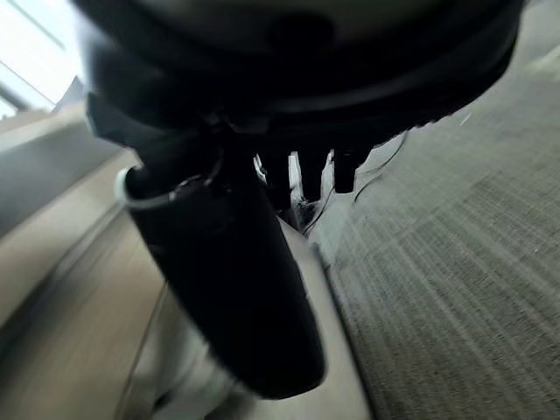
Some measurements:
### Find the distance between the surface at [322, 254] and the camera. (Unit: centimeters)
Roughly 89.3 centimeters

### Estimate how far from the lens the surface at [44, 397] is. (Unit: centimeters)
Roughly 9.5 centimeters

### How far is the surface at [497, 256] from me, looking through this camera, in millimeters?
Roughly 503 millimeters

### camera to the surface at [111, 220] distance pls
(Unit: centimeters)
Roughly 14.9 centimeters

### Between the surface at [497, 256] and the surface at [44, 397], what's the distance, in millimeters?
Roughly 649 millimeters

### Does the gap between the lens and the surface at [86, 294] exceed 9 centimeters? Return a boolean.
True

